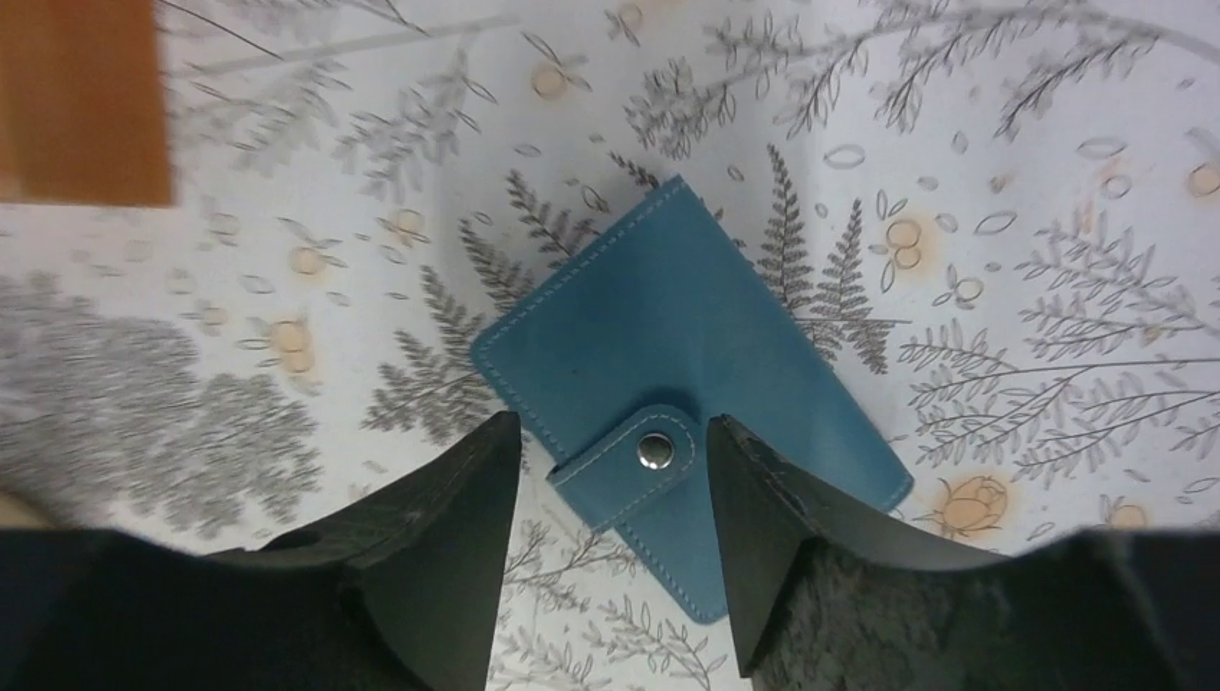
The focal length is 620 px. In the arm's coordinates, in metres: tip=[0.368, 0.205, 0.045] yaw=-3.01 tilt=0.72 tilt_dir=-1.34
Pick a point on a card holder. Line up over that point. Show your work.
Card holder: at (653, 341)
Spot straight below the gripper: (617, 414)
Gap right in the picture ≈ 0.010 m
Gap up in the picture ≈ 0.019 m
Picture right, in the arm's axes = (cos(yaw), sin(yaw)) = (cos(-3.01), sin(-3.01)) = (-0.991, -0.131)
Picture up, in the arm's axes = (-sin(yaw), cos(yaw)) = (0.131, -0.991)
Move = gap right × picture right + gap up × picture up = 0.010 × (-0.991, -0.131) + 0.019 × (0.131, -0.991) = (-0.007, -0.020) m
Goal = tip + move = (0.368, 0.205) + (-0.007, -0.020) = (0.361, 0.185) m
Distance to move = √((-0.007)² + (-0.020)²) = 0.021 m
Lined up before moving (within 0.02 m)? 0.021 ≥ 0.02, so no
